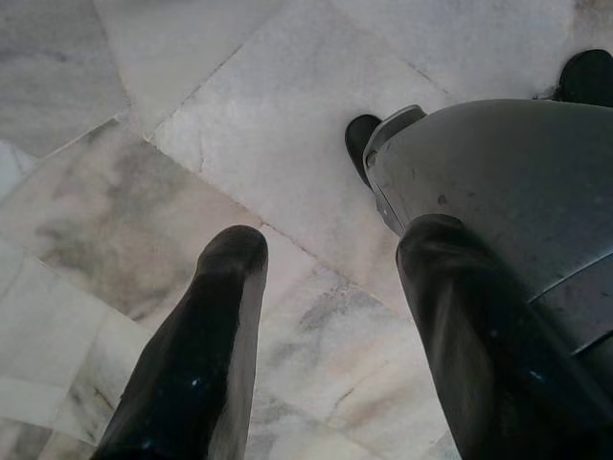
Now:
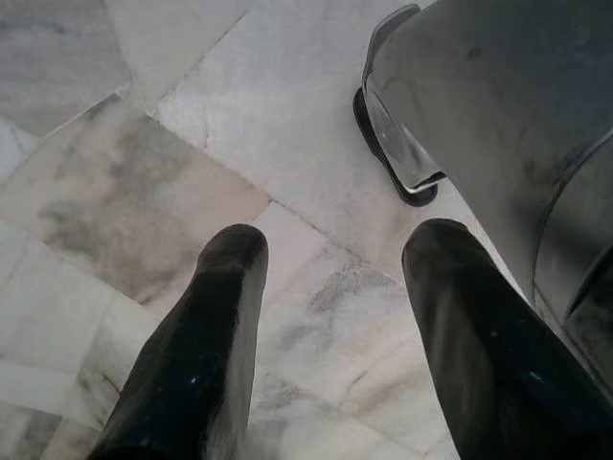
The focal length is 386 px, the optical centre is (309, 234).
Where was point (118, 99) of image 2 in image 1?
[116, 124]
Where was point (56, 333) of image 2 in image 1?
[49, 347]
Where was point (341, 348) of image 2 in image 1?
[328, 365]
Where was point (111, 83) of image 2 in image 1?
[110, 109]
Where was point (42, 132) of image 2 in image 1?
[42, 154]
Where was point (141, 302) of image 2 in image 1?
[134, 318]
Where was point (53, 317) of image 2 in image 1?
[47, 332]
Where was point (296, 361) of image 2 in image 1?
[285, 378]
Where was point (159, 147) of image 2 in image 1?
[155, 170]
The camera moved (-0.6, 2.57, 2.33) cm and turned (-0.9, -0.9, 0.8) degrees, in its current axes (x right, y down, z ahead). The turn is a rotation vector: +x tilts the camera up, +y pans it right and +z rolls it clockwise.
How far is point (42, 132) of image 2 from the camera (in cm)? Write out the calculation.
Same point in image 1: (42, 154)
Lens distortion: small
Corrected for the turn = (42, 154) rotated by (0.9, 0.9, -0.8) degrees = (49, 152)
Parallax in y = 152 - 132 = 20 px
Pixels from centre = 152 - 234 = -82 px
Depth = (focal length * move down - pixels from centre * move ahead) / parallax = (386 * 2.57 - (-82) * 2.33) / 20 = (992.02 - (-191.06)) / 20 = 1183.08 / 20 = 59.2 cm
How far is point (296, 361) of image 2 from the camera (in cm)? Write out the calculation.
Same point in image 1: (285, 378)
Lens distortion: small
Corrected for the turn = (285, 378) rotated by (0.9, 0.9, -0.8) degrees = (293, 371)
Parallax in y = 371 - 361 = 10 px
Pixels from centre = 371 - 234 = 137 px
Depth = (focal length * move down - pixels from centre * move ahead) / parallax = (386 * 2.57 - 137 * 2.33) / 10 = (992.02 - 319.21) / 10 = 672.81 / 10 = 67.3 cm
